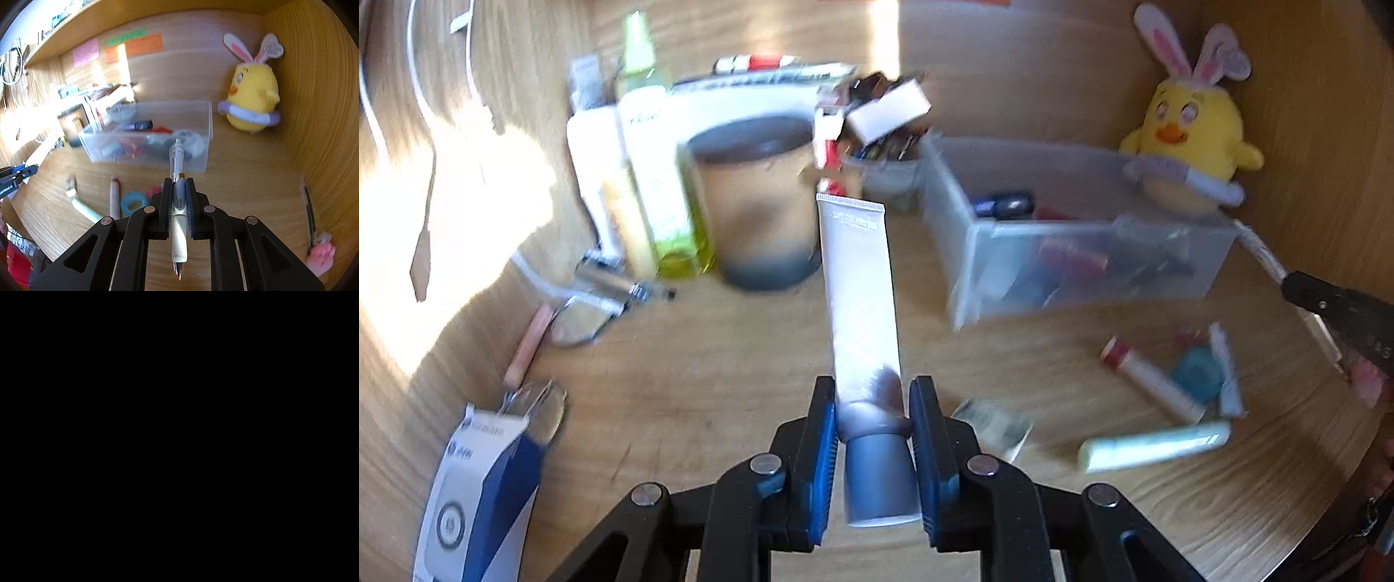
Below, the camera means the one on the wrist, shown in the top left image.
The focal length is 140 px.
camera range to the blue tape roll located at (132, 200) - 184 mm
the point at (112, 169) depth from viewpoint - 257 mm
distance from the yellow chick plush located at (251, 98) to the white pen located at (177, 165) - 227 mm
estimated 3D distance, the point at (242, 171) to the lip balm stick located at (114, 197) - 216 mm
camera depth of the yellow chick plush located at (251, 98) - 248 mm
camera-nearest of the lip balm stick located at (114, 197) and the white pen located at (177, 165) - the white pen
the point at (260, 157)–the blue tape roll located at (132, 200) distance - 246 mm
